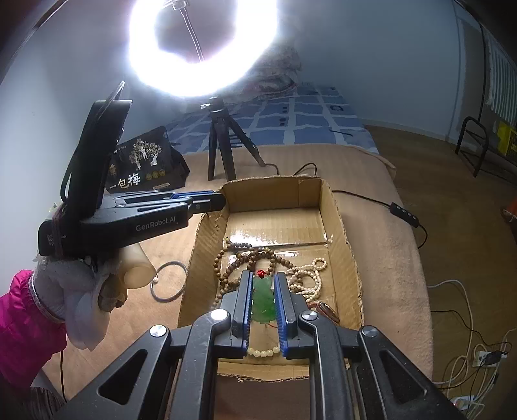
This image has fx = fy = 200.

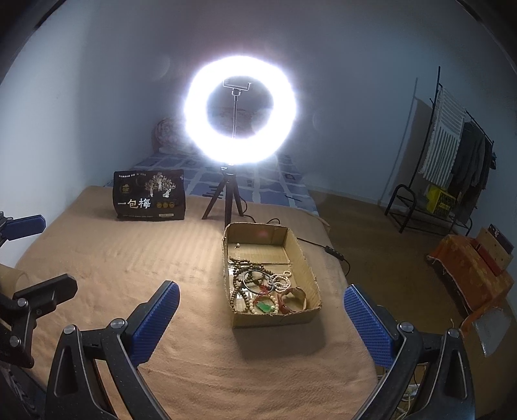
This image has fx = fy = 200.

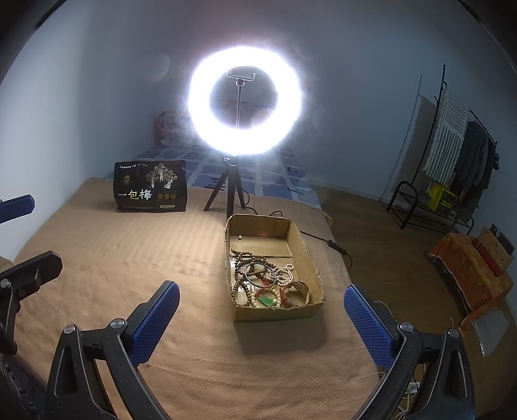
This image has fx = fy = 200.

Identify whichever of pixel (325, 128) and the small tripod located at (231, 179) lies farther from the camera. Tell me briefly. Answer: Pixel (325, 128), by depth.
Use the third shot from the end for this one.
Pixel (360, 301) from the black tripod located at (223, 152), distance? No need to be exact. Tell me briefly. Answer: Roughly 0.31 metres.
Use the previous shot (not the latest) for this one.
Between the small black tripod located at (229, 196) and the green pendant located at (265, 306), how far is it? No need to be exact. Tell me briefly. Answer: Looks like 0.31 metres.
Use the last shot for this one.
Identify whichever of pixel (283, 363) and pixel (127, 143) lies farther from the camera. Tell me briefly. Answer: It would be pixel (127, 143).
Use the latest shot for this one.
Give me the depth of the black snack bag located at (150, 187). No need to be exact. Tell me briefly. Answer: I'd estimate 0.52 metres.
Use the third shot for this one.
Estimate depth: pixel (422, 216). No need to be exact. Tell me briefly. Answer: Looks like 1.78 metres.
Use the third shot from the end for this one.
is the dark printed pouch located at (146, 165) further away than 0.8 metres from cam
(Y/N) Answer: N.
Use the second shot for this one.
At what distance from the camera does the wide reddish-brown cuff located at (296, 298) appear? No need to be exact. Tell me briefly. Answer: I'd say 0.40 metres.
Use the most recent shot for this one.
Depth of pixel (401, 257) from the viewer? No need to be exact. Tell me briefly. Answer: The depth is 1.14 metres.
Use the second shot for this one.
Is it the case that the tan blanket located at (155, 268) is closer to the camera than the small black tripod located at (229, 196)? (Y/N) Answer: Y.
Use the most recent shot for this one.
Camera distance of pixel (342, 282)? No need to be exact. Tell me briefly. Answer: I'd estimate 0.45 metres.
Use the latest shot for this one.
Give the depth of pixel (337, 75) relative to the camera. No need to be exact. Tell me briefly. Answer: The camera is 1.27 metres from pixel (337, 75).
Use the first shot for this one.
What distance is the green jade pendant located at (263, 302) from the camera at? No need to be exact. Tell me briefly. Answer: Estimated at 0.13 metres.
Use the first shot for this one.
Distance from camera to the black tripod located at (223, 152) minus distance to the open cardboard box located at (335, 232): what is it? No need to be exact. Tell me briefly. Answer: 0.09 metres behind.
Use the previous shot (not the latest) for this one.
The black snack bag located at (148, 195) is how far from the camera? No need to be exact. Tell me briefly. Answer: Its depth is about 0.53 metres.
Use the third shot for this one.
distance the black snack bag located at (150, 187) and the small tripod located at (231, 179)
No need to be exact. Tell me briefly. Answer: I get 0.25 metres.
